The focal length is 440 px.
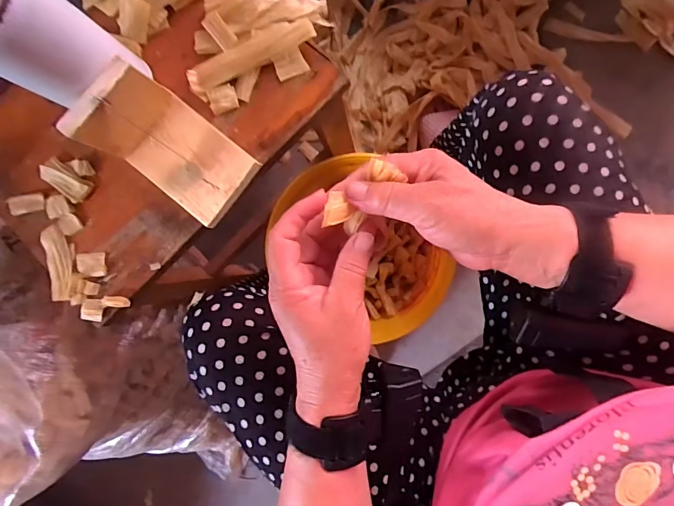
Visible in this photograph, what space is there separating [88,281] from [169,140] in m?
0.159

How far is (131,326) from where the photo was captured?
22.04 inches

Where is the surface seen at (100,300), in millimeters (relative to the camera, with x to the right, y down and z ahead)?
(-228, 46, 435)

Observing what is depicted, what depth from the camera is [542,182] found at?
1.107 feet

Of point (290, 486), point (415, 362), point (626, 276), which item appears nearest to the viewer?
point (626, 276)

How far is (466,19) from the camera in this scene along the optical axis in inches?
30.91

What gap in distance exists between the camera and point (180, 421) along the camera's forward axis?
0.704 metres

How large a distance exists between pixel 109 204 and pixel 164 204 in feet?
0.203

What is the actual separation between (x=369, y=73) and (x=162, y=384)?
0.646m

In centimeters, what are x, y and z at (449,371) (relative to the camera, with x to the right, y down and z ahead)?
(12.5, 13.1, 47.6)

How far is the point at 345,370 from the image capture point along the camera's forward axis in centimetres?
27.8

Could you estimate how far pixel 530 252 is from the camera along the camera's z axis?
268mm

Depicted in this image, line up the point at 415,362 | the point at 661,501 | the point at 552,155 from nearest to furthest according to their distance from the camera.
1. the point at 661,501
2. the point at 552,155
3. the point at 415,362

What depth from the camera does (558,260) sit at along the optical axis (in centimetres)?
26.5

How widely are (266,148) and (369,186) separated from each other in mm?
170

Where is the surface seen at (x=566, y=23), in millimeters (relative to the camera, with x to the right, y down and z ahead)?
(428, -428, 788)

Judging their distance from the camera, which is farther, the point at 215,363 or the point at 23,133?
the point at 23,133

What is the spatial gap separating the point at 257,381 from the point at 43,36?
0.304m

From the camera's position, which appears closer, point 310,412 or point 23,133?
point 310,412

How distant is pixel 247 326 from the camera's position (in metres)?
0.392

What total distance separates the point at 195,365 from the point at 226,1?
34.3cm

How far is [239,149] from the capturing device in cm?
41.3
